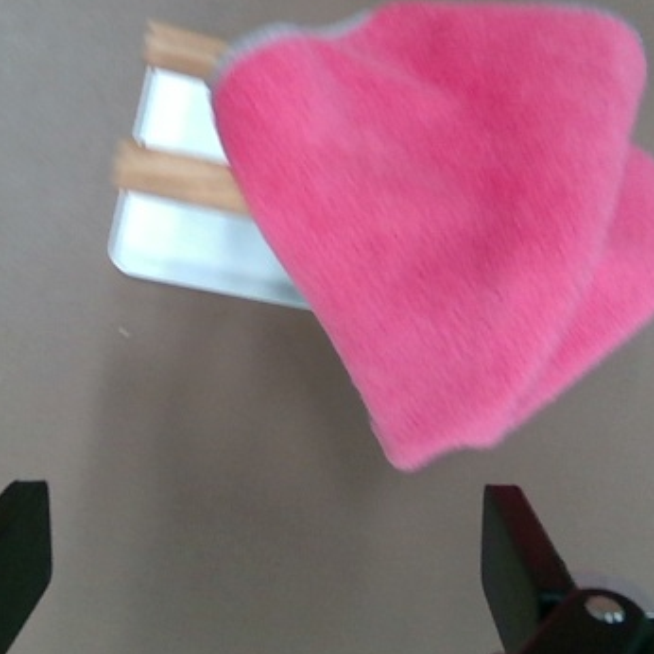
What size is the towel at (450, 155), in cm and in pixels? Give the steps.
Real size ≈ 12.5 cm
Opposite edges: (404, 2), (529, 418)
Size in the image = sqrt((529 - 404)^2 + (418 - 2)^2) = 434 px
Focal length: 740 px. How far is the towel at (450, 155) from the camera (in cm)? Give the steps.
Depth = focal length * real size / size in the image = 740 * 12.5 / 434 = 21.3 cm
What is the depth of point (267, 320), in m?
0.337
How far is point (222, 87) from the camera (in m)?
0.188
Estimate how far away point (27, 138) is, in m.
0.315
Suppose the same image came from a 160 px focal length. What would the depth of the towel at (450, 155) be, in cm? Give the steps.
Depth = focal length * real size / size in the image = 160 * 12.5 / 434 = 4.6 cm
